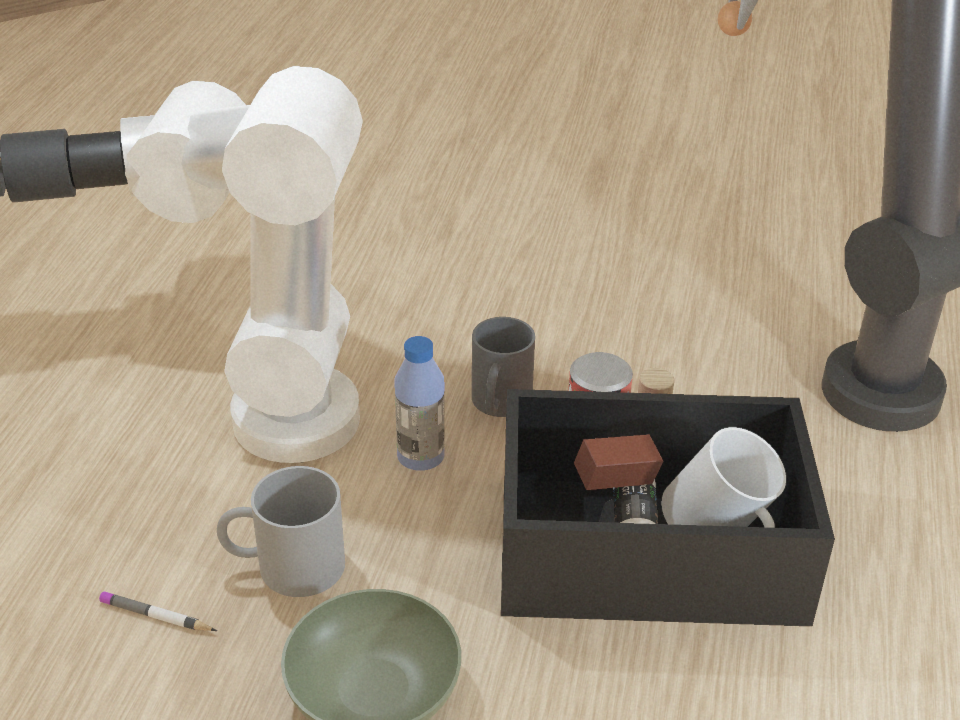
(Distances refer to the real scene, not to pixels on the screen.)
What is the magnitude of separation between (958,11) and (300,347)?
2.368 feet

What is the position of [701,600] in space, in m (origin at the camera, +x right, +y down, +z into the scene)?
(0.210, 0.228, 1.237)

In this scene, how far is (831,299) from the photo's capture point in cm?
168.4

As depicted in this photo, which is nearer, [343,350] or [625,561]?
[625,561]

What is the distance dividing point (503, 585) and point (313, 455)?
29.8 cm

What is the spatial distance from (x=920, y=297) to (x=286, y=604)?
0.72 meters

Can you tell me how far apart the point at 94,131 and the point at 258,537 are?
999 mm

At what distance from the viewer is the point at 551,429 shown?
53.53 inches

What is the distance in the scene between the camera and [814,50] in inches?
89.53

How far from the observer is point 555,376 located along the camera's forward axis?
1.55 metres

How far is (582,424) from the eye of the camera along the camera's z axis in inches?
53.31

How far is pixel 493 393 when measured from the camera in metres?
1.43

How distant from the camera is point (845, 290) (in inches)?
66.93

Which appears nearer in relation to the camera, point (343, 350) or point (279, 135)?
point (279, 135)

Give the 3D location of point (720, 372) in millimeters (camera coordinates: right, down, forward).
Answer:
(288, 15, 1562)

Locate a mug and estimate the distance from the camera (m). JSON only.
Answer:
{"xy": [717, 497], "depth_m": 1.249}

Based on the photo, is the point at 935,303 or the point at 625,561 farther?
the point at 935,303

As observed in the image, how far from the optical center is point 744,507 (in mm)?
1246
